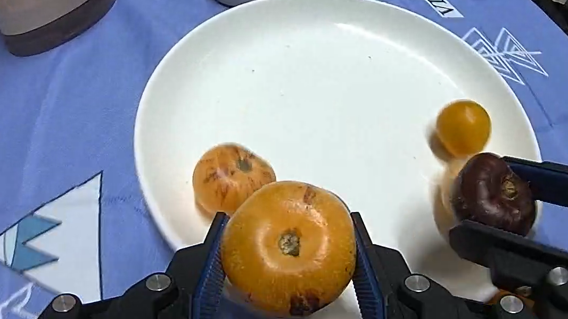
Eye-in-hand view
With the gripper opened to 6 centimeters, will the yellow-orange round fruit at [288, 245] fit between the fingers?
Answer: yes
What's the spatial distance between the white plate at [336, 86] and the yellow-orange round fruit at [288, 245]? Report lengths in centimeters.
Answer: 16.5 centimeters
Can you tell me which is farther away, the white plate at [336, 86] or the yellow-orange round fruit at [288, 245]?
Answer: the white plate
